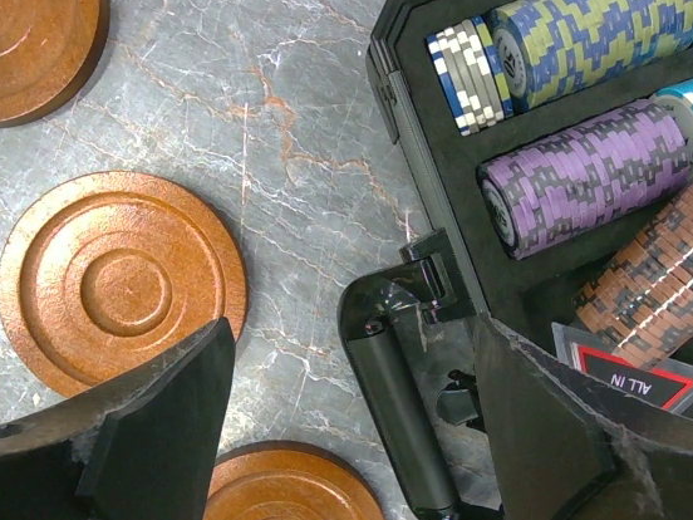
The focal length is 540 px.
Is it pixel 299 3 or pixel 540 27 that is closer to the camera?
pixel 540 27

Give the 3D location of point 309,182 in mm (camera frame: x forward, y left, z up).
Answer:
(256, 17, 36)

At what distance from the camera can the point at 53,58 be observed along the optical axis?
0.240 meters

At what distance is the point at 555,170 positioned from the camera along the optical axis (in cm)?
19.3

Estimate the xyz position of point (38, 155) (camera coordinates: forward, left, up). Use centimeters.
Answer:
(25.1, 14.1, 4.8)

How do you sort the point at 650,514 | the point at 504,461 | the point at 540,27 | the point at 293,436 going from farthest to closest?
the point at 293,436 → the point at 540,27 → the point at 504,461 → the point at 650,514

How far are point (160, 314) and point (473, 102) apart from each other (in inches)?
6.49

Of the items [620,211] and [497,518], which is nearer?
[620,211]

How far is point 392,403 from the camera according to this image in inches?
9.55

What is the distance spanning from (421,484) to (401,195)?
0.441 feet

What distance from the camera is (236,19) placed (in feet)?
0.821

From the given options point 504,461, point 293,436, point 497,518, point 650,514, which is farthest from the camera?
point 293,436

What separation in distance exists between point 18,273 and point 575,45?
0.246 metres

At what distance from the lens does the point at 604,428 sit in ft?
0.243

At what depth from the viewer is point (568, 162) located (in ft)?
0.633

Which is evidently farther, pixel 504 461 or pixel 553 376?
pixel 504 461

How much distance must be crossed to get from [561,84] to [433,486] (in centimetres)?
17.9

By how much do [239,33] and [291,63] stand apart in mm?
27

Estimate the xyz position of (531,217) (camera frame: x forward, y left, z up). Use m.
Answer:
(0.193, -0.066, 0.015)

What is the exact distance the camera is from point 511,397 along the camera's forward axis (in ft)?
0.370

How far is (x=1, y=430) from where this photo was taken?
77 millimetres

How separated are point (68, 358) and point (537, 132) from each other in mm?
225

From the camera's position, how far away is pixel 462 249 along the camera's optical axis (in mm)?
209
